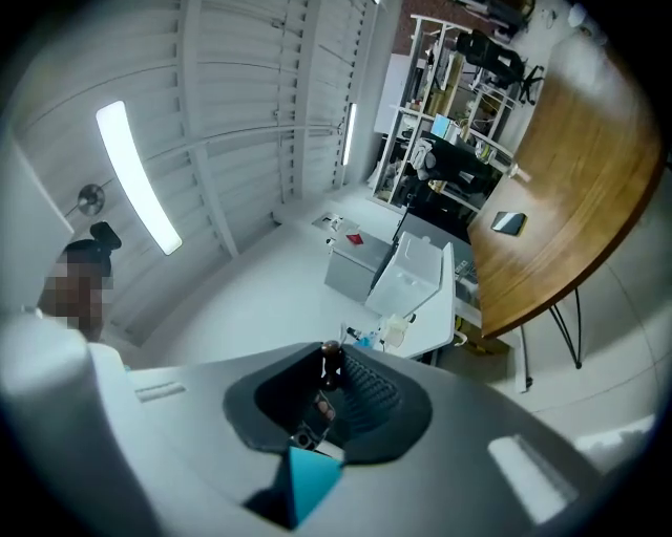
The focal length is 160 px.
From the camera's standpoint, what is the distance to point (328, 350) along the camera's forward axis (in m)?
0.096
